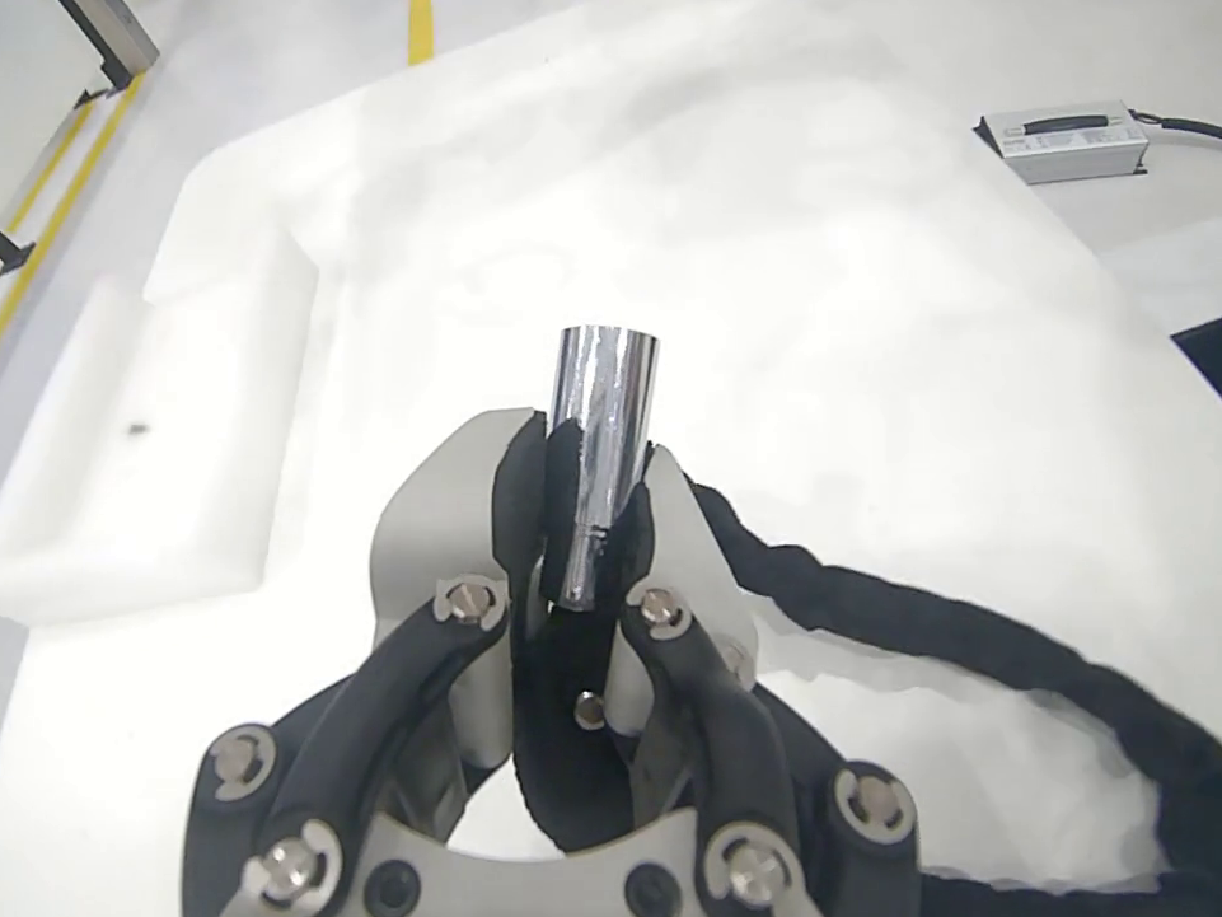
Where should a robot be, right or left of the white foam tray at x=129, y=455, to pull it away from the side edge of the picture it's nearest? -> right
Which direction, left or right, would a camera pan that heads toward the grey power brick at x=1064, y=146? -> right
